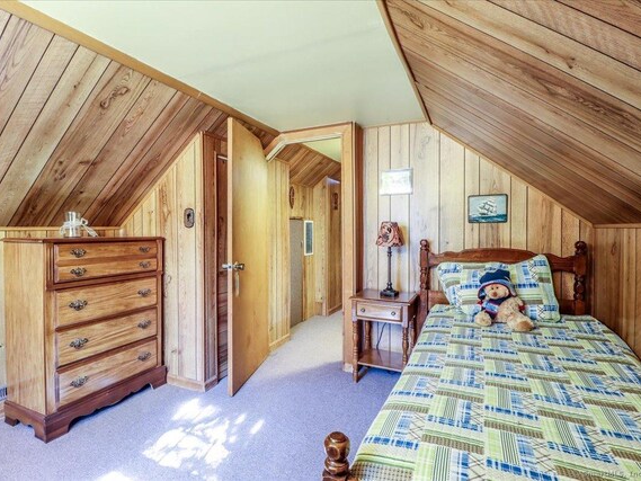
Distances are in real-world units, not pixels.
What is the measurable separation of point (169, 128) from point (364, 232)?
1.87 meters

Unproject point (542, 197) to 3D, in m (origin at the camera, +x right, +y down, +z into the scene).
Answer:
(1.72, -0.33, 2.74)

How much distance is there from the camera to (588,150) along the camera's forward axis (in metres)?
1.60

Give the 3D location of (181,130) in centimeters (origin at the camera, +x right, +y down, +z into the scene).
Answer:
(-107, -85, 265)

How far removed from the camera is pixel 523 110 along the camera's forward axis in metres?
1.62

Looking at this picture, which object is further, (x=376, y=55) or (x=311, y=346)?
(x=311, y=346)

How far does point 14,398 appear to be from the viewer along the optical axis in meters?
2.30

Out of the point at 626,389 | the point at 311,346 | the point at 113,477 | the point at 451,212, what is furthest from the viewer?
the point at 311,346

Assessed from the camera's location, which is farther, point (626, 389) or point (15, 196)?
point (15, 196)

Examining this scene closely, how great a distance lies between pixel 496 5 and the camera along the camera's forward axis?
1.02 m

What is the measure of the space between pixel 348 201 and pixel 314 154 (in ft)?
5.08

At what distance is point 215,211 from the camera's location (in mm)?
2930

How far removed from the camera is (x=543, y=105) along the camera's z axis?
144 cm

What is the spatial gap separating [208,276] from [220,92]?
1.42 metres

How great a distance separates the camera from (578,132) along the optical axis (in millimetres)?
1495

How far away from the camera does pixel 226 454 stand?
6.51 feet

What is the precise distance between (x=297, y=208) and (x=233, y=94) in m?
2.37

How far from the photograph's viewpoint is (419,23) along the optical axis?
4.63 feet

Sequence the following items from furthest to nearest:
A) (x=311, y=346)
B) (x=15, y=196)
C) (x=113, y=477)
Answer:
(x=311, y=346) > (x=15, y=196) > (x=113, y=477)

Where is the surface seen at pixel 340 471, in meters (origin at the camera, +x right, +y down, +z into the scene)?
(0.05, 0.59, 0.89)

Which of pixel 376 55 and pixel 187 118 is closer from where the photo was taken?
pixel 376 55

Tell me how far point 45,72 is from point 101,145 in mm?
632

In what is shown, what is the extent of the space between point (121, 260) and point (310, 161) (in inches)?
104
